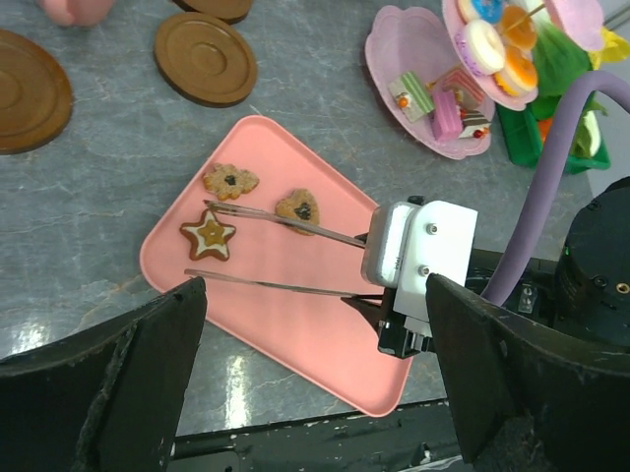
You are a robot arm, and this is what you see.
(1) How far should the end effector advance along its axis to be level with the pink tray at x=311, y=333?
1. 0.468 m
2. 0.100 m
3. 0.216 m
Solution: 2
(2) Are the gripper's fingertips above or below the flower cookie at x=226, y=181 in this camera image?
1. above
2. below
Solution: 2
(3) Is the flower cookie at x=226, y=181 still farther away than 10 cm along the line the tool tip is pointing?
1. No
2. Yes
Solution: 2
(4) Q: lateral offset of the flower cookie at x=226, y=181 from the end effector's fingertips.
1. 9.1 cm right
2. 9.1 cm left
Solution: 2
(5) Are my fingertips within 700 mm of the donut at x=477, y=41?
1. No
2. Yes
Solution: 2
